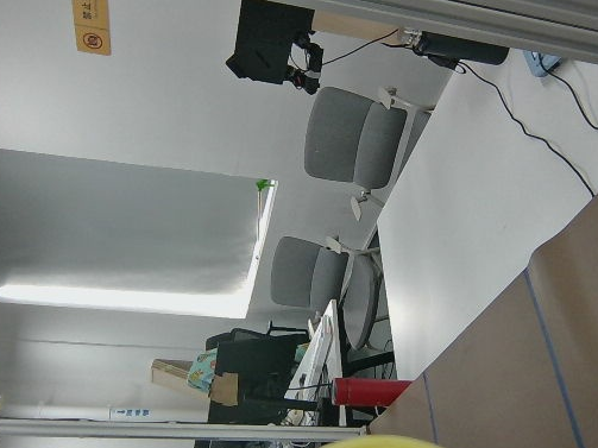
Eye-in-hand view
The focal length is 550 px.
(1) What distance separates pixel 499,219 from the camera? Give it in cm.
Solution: 108.1cm
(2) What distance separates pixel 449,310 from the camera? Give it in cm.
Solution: 125.8cm
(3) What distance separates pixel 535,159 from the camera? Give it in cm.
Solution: 98.2cm
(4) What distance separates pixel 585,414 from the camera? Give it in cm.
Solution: 65.3cm
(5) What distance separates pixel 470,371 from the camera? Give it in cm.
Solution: 93.7cm
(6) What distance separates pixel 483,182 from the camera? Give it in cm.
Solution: 116.0cm
